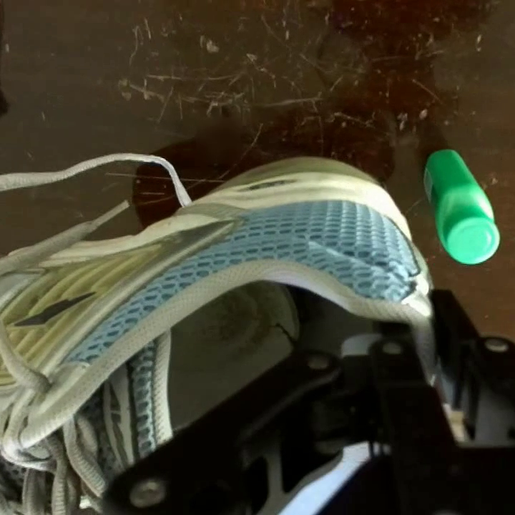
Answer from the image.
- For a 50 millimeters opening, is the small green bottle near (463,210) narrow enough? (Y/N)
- Y
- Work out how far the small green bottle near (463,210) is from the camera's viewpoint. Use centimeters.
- 23.8 centimeters
